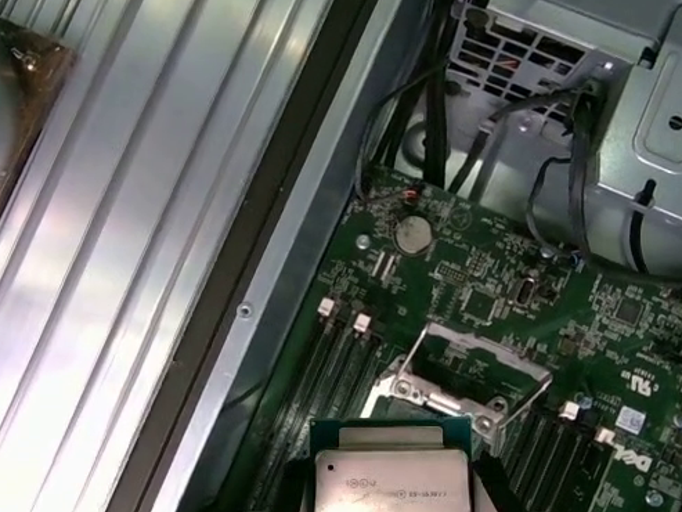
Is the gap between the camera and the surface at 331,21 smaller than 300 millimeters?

yes

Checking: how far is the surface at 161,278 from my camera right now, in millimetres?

The camera is 342 millimeters from the surface at 161,278.

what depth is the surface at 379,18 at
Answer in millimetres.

Somewhere near 159 millimeters.

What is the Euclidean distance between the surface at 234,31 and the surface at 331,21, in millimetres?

Approximately 211 millimeters.

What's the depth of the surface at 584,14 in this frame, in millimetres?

The depth is 222 millimeters.

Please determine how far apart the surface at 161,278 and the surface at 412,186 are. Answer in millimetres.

It comes to 166 millimeters.

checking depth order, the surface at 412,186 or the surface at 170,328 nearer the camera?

That's the surface at 412,186.

